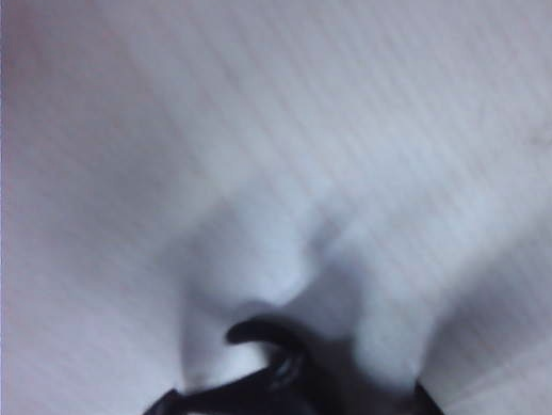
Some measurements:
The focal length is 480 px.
How far laterally do the gripper fingers have to travel to be aligned with the black cat @ <279, 397>? Answer in m. Just the number. Count right as positive.
=> -0.004
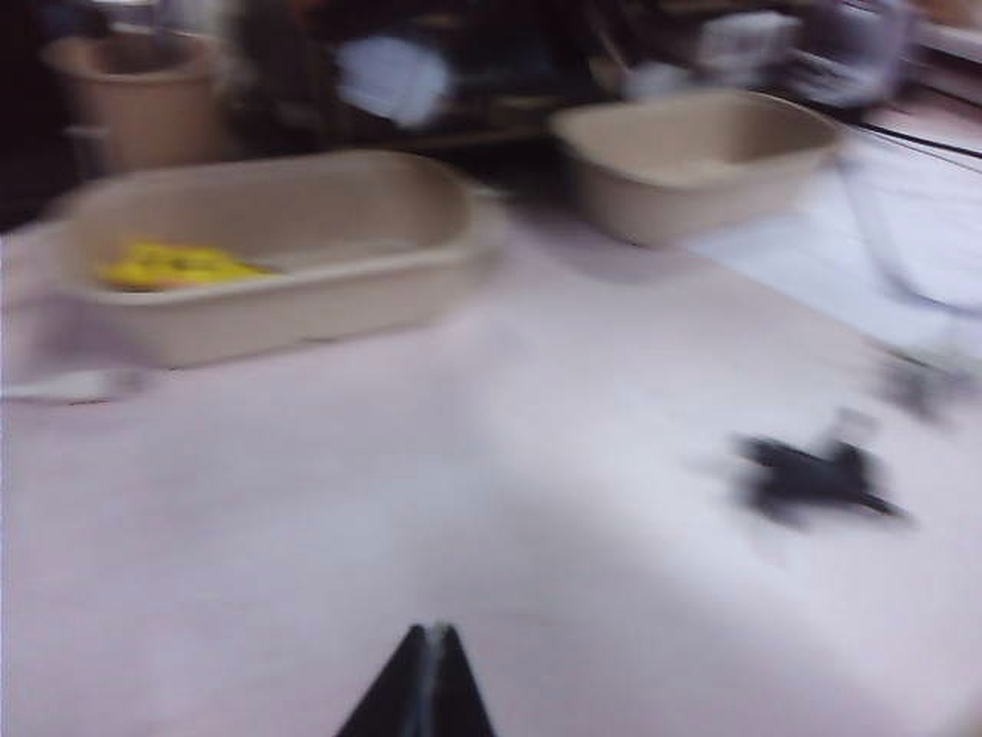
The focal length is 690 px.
How far laterally do the gripper fingers have to travel to be aligned with the black cat @ <813, 478>? Answer in m. Just the number. Positive means right.
=> 0.122
